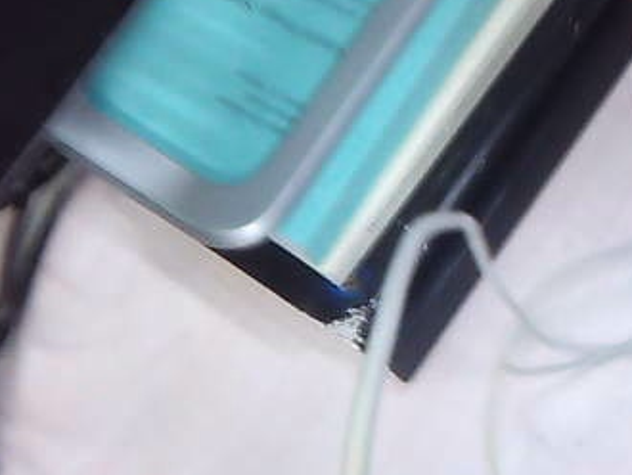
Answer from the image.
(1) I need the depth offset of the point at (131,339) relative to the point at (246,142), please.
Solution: The difference in camera distance, the point at (131,339) minus the point at (246,142), is 10.5 centimetres.
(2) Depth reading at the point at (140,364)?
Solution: The point at (140,364) lies at roughly 47.9 centimetres from the camera.
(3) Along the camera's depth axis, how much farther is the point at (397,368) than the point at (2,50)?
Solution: From the viewpoint, the point at (397,368) is farther than the point at (2,50) by approximately 12.4 centimetres.
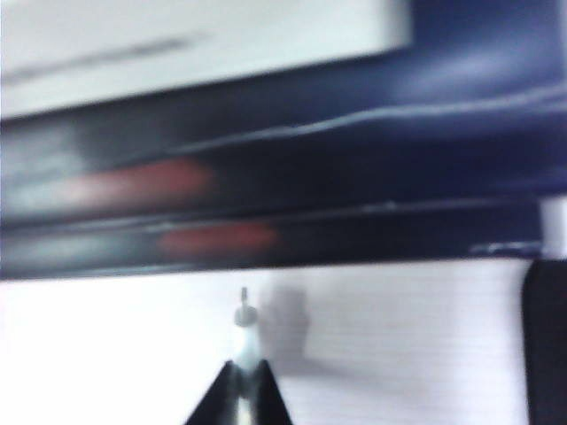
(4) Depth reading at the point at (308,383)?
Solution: The point at (308,383) lies at roughly 10.7 centimetres from the camera.
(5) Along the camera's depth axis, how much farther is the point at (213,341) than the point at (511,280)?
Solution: From the viewpoint, the point at (213,341) is farther than the point at (511,280) by approximately 2.1 centimetres.
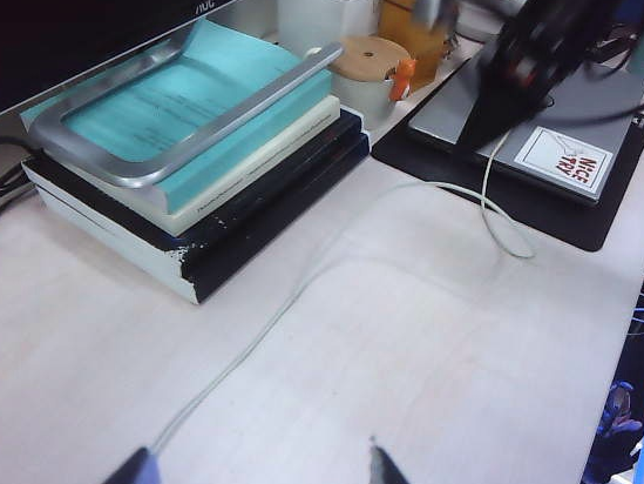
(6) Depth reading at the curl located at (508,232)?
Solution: The curl located at (508,232) lies at roughly 55.8 centimetres from the camera.
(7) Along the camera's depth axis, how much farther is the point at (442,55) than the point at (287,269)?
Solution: From the viewpoint, the point at (442,55) is farther than the point at (287,269) by approximately 26.2 centimetres.
